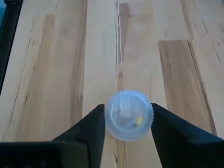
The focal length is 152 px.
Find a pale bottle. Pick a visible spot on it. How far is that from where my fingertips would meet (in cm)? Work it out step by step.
Where the fingertips would meet: at (128, 110), depth ≈ 10.9 cm
Pale bottle: at (128, 116), depth ≈ 9.4 cm
Forward = object depth - fingertip depth = 9.4 - 10.9 = -1.5 cm
Right of the fingertips ≈ -0.2 cm
Down from the fingertips ≈ 0.1 cm
Straight-line distance = √(forward² + right² + down²) = √((-1.5)² + (-0.2)² + 0.1²) = 1.5 cm
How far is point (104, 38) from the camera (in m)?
0.187
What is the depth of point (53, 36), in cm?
19.2
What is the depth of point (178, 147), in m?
0.066
